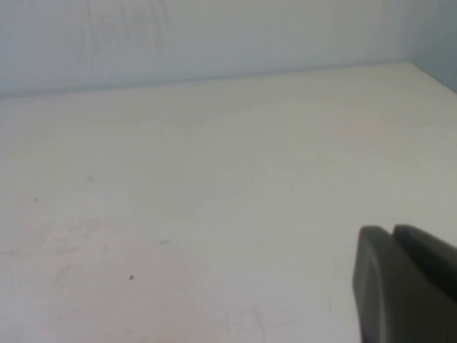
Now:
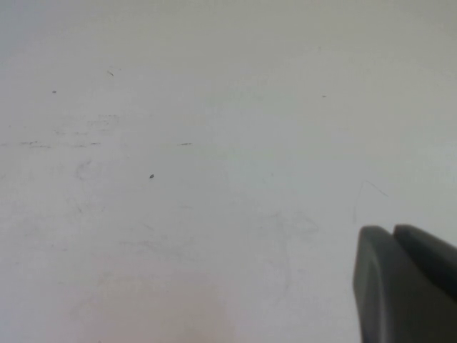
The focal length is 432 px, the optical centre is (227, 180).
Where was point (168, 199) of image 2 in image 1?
[147, 300]
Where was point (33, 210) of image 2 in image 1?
[14, 321]
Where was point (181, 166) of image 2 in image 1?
[160, 264]
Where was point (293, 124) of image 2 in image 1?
[265, 216]
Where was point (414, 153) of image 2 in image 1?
hidden
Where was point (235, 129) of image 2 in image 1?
[210, 224]
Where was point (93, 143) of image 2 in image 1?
[73, 247]
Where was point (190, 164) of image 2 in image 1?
[168, 262]
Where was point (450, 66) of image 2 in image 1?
[404, 152]
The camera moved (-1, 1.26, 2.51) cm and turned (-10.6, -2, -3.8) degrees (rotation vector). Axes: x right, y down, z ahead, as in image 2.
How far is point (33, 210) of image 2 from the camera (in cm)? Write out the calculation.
In image 1: (14, 321)
Lens distortion: small
Corrected for the turn = (14, 321) rotated by (10.6, 2, 3.8) degrees = (34, 222)
Disparity in y = 222 - 210 = 12 px
Pixels from centre = 222 - 180 = 42 px
Depth = (focal length * move down - pixels from centre * move ahead) / disparity = (432 * 1.26 - 42 * 2.51) / 12 = (544.32 - 105.42) / 12 = 438.9 / 12 = 36.6 cm
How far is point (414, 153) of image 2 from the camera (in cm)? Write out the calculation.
In image 1: hidden, so can't triangulate
Estimated depth ~ 40.6 cm
